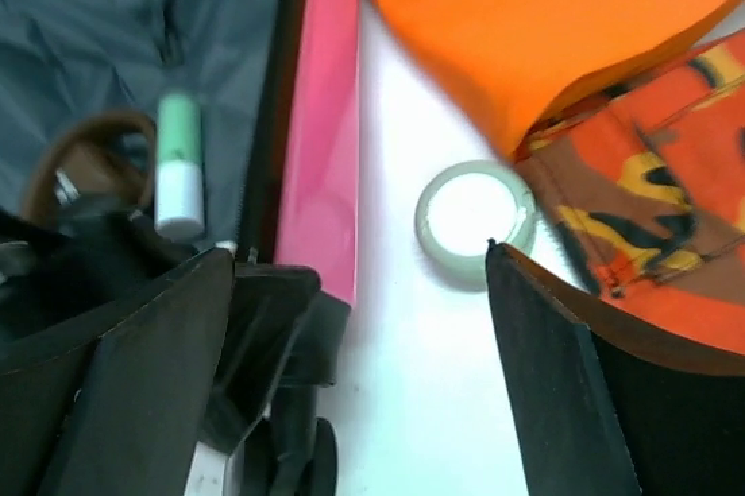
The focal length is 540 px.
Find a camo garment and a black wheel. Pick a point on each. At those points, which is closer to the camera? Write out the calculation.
Camo garment: pixel (670, 179), depth ≈ 27.9 cm
Black wheel: pixel (247, 472), depth ≈ 23.9 cm
Comparison: 23.9 < 27.9
Answer: black wheel
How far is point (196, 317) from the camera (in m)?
0.119
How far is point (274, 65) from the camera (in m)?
0.271
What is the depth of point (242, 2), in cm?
46.1
